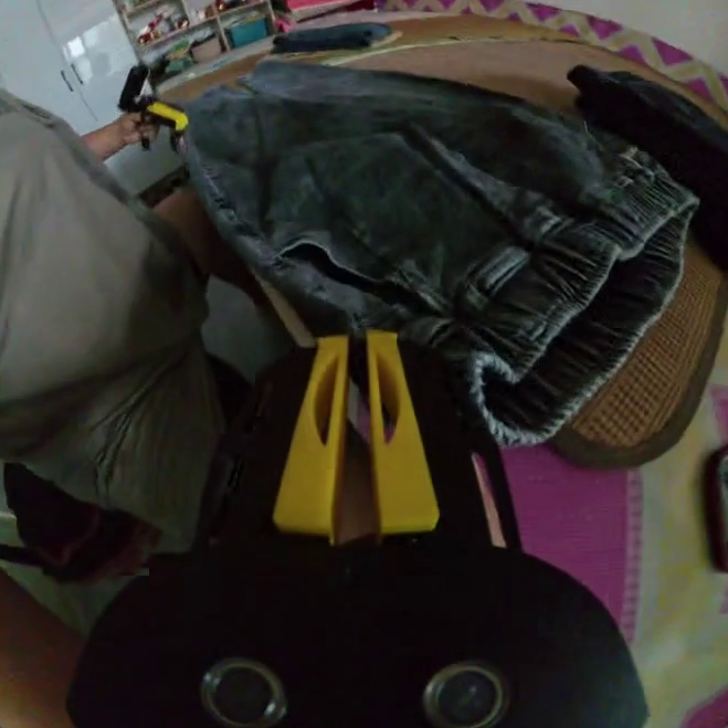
Prompt: From this vantage point, how far off is the surface at (x=373, y=94)? Reply in plain English.
Response: 0.484 metres from the camera.

Prompt: In terms of distance from the camera, does the surface at (x=349, y=52) exceed the surface at (x=408, y=238)? Yes or no?
Response: Yes.

Prompt: From the camera, how far is the surface at (x=555, y=512)? Reply in plain English.
Response: It's about 0.191 metres away.

Prompt: Estimate the distance from the camera to the surface at (x=505, y=244). Reply in plain English.
Response: 0.237 metres from the camera.

Prompt: Looking at this photo, what's the depth of the surface at (x=569, y=443)? Reply in plain English.
Response: I'd estimate 0.202 metres.

Prompt: Give the depth of the surface at (x=393, y=172) relative to the camera. Reply in plain English.
Response: The surface at (x=393, y=172) sits about 0.311 metres away.

